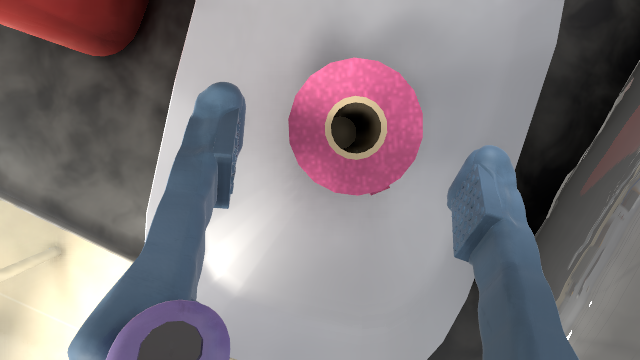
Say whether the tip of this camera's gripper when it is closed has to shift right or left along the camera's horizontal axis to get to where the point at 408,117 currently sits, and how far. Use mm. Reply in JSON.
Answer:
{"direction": "right", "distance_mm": 21}

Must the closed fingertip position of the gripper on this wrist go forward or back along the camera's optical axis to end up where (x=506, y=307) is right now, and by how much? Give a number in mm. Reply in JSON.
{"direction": "back", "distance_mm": 53}

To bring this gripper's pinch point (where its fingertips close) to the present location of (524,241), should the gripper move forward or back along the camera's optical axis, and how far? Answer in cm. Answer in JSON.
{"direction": "back", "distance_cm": 3.8}

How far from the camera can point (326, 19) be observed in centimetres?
19.7

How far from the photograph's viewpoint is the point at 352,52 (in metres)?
0.198

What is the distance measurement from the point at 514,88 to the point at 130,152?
301 mm

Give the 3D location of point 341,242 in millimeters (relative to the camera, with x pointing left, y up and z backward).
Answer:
(-13, -39, -213)

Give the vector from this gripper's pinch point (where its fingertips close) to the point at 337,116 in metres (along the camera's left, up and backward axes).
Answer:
(0.003, 0.024, -0.064)

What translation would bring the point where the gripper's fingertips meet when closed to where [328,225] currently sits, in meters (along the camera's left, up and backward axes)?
(0.008, -0.041, -0.076)

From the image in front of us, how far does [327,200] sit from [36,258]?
1012mm

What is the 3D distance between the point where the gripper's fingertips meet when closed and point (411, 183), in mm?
88

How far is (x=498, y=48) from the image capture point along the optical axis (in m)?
0.205

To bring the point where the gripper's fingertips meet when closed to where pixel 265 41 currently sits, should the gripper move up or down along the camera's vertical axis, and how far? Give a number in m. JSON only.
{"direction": "up", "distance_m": 0.068}

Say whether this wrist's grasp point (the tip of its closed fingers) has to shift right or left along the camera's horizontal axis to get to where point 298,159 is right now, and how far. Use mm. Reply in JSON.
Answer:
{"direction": "left", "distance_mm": 21}

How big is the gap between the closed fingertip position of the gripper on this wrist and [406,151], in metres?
0.021

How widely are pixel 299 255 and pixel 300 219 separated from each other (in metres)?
0.023

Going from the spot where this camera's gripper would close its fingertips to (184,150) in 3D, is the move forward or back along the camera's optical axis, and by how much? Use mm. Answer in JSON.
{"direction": "back", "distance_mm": 38}

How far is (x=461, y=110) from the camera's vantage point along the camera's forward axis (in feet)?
0.680

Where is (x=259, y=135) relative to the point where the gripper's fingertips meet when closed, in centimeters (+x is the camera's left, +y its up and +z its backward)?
(4.9, 1.4, -7.0)

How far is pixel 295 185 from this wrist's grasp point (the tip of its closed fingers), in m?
0.079
